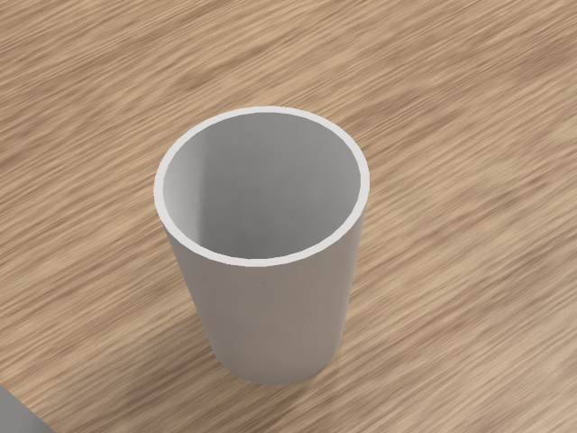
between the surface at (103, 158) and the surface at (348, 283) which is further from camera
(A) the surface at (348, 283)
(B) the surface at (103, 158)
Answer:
(B)
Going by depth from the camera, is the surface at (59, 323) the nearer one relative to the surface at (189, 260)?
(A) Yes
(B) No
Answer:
(B)
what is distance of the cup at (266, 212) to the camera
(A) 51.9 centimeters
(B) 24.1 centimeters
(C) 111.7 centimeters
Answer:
(A)
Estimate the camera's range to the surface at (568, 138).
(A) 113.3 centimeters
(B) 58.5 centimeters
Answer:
(B)
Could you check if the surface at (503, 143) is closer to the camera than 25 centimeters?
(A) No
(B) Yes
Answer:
(A)
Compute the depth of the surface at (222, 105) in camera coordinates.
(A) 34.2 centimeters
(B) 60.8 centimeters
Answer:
(B)
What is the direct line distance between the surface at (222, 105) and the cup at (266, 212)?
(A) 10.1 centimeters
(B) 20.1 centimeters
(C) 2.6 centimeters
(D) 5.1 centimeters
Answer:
(A)
